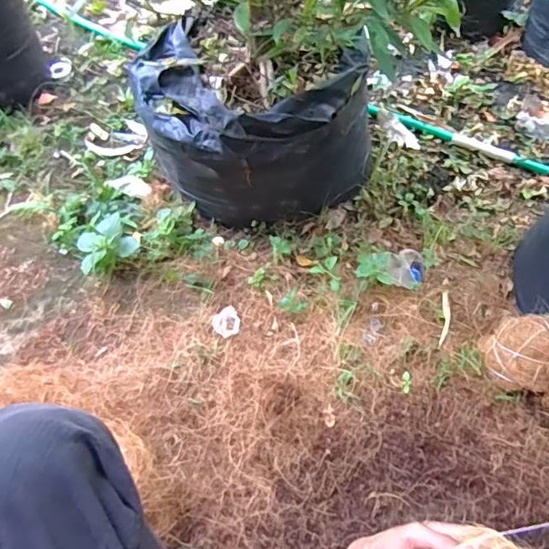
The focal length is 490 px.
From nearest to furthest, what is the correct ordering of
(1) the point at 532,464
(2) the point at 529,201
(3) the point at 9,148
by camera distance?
(1) the point at 532,464
(2) the point at 529,201
(3) the point at 9,148

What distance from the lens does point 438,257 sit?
31.77 inches

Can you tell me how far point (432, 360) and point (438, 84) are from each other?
0.71m

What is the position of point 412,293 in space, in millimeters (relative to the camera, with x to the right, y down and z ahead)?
(216, 29, 759)

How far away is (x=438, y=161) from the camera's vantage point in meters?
0.95

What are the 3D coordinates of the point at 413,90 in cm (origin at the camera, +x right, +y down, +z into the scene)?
(32.0, -42.5, 108.7)

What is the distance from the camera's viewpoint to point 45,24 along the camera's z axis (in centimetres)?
133.1

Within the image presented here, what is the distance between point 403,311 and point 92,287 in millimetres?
493

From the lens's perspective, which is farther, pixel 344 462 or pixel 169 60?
pixel 169 60

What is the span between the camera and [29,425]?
31.2cm

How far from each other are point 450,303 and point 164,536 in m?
0.51

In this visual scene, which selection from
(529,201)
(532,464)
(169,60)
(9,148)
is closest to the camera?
(532,464)

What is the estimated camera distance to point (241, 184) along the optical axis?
731 millimetres

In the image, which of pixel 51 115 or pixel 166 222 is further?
pixel 51 115

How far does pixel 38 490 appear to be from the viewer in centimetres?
29.5

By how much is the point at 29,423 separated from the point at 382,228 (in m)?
0.67

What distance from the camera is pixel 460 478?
24.67 inches

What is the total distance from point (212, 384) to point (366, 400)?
0.706 ft

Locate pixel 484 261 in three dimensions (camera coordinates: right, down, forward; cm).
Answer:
(35.3, -2.2, 80.1)

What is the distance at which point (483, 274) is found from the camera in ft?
2.58

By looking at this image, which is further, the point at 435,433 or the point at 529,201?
the point at 529,201

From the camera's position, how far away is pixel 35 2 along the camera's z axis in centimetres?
131.1

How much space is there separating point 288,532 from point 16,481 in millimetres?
404
